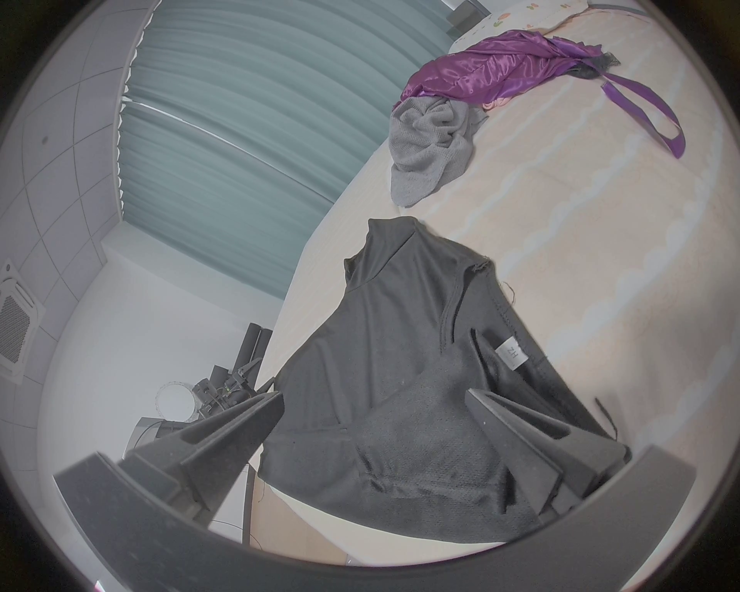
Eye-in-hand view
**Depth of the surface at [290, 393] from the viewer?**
400mm.

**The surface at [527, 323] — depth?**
118mm.

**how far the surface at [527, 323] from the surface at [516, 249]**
65mm.

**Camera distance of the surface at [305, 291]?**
719mm.

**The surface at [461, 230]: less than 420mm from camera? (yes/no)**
Yes.

